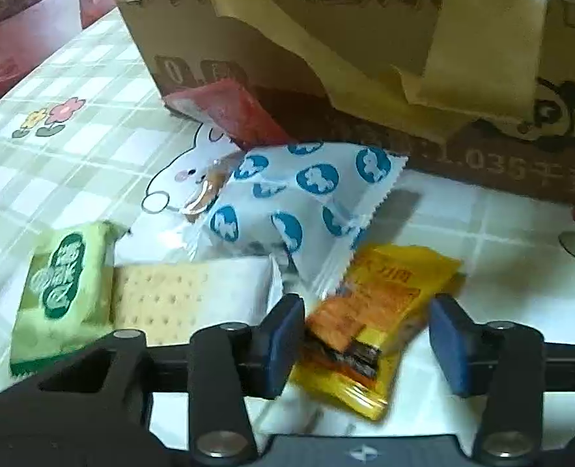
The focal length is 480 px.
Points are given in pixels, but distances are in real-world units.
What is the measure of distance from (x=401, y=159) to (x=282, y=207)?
0.055m

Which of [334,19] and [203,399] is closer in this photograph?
[203,399]

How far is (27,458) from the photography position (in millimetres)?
53

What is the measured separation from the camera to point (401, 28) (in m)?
0.161

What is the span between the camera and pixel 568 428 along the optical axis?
0.391 ft

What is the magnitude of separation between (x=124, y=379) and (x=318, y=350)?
8.9 cm

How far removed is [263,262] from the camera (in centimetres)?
18.8

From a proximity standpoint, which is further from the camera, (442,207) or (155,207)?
(155,207)

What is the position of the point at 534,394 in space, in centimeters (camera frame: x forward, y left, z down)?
(6.6, -3.7, 2.6)

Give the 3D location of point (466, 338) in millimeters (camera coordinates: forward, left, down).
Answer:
(97, -37, 23)

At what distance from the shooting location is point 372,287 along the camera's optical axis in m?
0.167

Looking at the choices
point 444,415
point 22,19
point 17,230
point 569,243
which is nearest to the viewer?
point 444,415

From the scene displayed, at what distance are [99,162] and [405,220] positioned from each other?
21.2 centimetres

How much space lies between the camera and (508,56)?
0.346 ft

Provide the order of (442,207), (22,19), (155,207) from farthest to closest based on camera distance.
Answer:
(22,19) → (155,207) → (442,207)

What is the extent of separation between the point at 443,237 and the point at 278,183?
2.82 inches

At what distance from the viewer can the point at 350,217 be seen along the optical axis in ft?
0.608

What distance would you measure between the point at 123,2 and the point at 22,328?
188mm

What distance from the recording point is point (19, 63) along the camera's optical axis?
0.597m

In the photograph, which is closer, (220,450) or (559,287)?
(220,450)

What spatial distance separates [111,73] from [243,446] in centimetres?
42.3

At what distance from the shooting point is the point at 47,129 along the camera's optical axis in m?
0.377

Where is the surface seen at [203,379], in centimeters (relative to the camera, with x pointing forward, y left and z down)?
(8.0, 1.5, 2.5)
